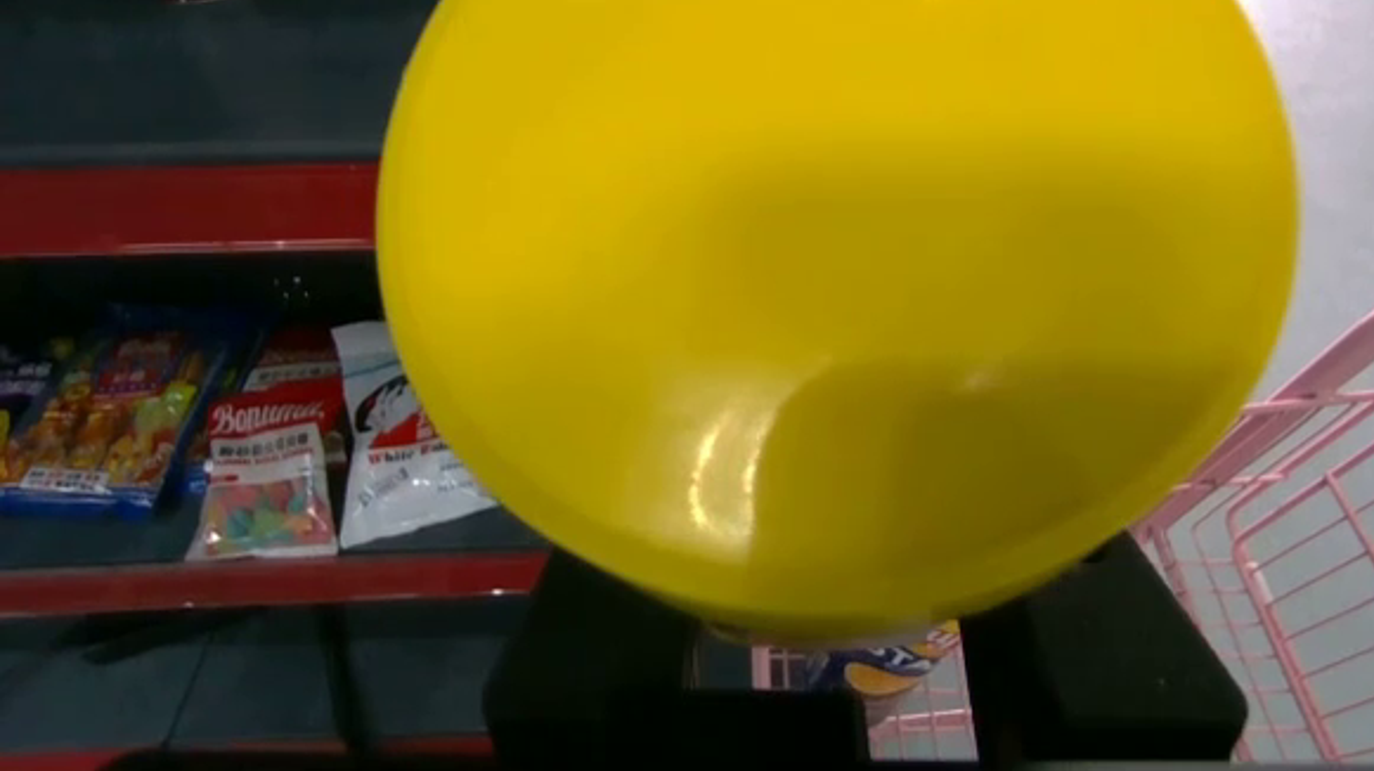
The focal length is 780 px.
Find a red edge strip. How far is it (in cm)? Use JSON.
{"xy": [206, 209], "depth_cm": 35.8}
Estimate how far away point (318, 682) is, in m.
1.012
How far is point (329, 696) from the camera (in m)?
1.003
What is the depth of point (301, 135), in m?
0.358
